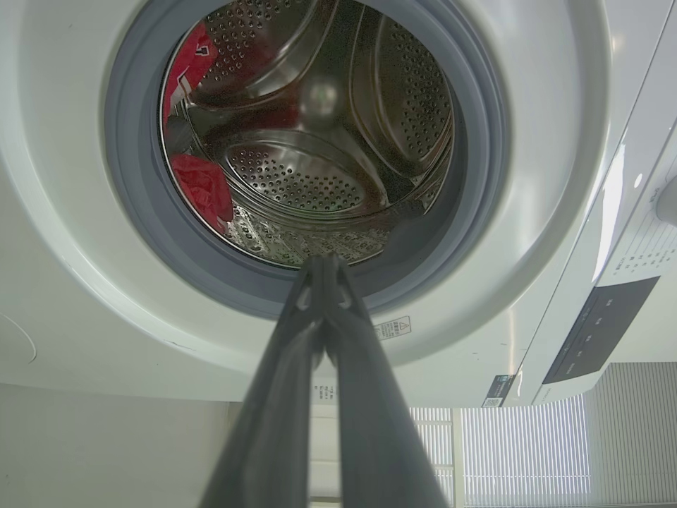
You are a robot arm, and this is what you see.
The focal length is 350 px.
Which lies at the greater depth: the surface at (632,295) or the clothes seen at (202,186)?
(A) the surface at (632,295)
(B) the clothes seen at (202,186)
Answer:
(B)
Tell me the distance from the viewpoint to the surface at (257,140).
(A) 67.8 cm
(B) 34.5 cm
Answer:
(A)
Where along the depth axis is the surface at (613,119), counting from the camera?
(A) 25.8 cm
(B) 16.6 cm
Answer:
(A)
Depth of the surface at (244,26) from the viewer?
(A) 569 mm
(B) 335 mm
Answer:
(A)
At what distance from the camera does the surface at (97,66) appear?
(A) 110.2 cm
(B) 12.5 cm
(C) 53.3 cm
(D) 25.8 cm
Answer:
(D)
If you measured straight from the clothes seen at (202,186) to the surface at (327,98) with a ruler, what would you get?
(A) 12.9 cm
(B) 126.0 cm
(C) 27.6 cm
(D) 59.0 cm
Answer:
(C)
